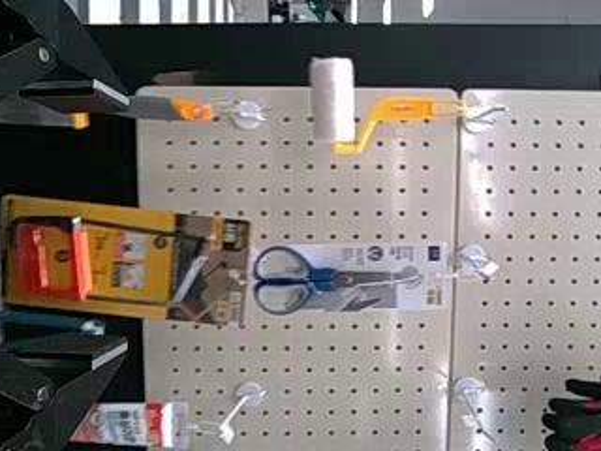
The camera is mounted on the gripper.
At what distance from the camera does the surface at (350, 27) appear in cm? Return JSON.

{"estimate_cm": 52.5}

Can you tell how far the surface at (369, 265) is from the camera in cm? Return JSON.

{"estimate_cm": 43.4}

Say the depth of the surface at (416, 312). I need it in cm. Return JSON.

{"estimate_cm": 52.0}

